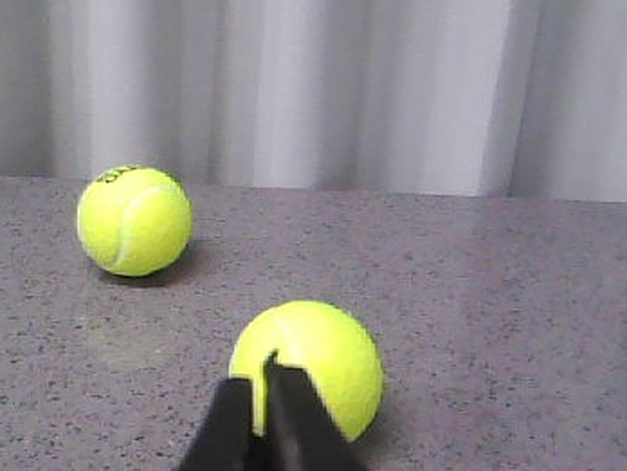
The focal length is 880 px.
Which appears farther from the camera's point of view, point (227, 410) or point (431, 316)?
point (431, 316)

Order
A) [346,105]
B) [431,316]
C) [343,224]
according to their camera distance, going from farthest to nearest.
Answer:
[346,105]
[343,224]
[431,316]

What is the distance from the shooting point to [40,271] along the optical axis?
20.99 inches

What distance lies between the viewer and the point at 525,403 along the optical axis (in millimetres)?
458

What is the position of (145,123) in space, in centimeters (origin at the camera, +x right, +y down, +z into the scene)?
(-13.0, -8.6, 67.4)

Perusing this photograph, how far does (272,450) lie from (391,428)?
13.56 inches

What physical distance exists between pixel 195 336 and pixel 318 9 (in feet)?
0.91

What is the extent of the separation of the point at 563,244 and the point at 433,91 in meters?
0.15

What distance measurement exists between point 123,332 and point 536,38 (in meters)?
0.40

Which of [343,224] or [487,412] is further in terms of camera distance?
[343,224]

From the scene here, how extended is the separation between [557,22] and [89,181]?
377 mm

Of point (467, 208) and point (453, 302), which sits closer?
point (453, 302)

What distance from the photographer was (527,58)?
681 mm

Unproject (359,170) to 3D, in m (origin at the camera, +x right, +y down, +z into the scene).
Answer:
(0.037, -0.053, 0.727)

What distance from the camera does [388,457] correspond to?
0.41m

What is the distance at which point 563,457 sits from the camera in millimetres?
423

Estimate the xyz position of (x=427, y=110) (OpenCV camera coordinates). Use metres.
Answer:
(0.089, -0.097, 0.695)

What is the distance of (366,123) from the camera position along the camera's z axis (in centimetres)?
71.0

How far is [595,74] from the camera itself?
2.285 feet

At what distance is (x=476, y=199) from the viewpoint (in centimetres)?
70.8

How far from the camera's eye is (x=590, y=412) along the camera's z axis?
1.499ft

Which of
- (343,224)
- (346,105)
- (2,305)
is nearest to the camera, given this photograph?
(2,305)

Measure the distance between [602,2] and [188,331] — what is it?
40.7 centimetres
